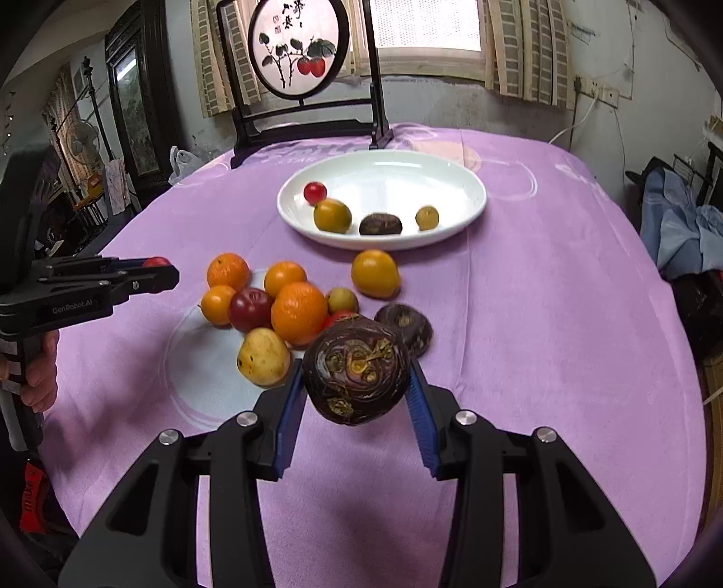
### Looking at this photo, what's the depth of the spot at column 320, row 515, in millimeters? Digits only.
121

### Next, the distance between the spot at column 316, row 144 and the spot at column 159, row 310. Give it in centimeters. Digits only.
48.3

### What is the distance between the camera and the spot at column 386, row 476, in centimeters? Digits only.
13.6

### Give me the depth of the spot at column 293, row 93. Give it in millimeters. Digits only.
479

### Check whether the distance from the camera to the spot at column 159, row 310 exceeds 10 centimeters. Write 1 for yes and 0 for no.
1

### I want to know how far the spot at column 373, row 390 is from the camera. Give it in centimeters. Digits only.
9.9

